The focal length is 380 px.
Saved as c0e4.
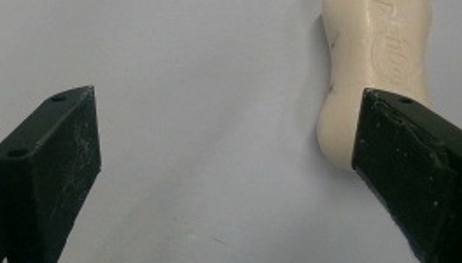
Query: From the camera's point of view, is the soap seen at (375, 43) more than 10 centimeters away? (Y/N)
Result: Y.
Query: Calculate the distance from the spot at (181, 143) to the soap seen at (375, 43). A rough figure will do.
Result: Straight line: 10 centimeters.
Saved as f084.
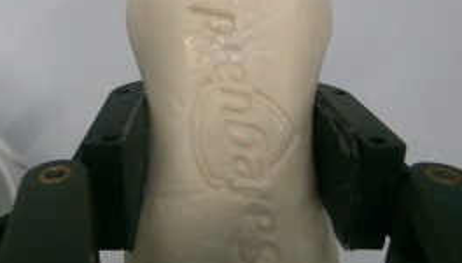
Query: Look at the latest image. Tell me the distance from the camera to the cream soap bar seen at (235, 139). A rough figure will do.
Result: Its depth is about 9 centimeters.
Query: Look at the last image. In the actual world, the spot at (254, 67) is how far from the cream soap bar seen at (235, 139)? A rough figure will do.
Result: 2 centimeters or so.
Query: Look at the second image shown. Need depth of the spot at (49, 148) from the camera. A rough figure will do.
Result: It's about 20 centimeters away.
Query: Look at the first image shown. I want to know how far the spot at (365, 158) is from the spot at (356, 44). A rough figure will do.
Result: Somewhere around 8 centimeters.
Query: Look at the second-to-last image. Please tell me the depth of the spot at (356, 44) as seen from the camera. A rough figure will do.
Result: 17 centimeters from the camera.
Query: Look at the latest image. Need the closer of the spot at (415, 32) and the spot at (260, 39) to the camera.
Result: Going with the spot at (260, 39).
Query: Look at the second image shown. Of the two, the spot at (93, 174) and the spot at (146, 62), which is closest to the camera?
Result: the spot at (93, 174)
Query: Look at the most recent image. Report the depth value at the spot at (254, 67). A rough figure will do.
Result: About 9 centimeters.
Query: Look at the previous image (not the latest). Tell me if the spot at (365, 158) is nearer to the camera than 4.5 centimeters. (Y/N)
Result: N.
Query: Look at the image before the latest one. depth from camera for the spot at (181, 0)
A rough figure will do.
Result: 19 centimeters, roughly.
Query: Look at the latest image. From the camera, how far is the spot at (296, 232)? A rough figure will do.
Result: It's about 9 centimeters away.
